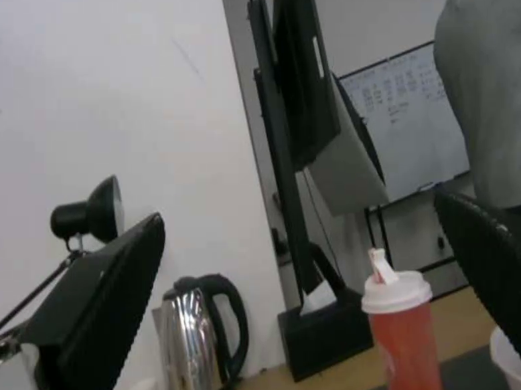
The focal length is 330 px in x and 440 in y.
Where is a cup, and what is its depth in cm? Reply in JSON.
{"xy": [396, 306], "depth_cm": 38.3}
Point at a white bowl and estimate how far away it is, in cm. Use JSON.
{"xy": [508, 363], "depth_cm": 40.1}
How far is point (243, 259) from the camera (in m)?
0.865
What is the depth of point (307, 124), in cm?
94.5
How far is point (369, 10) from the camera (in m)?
3.013
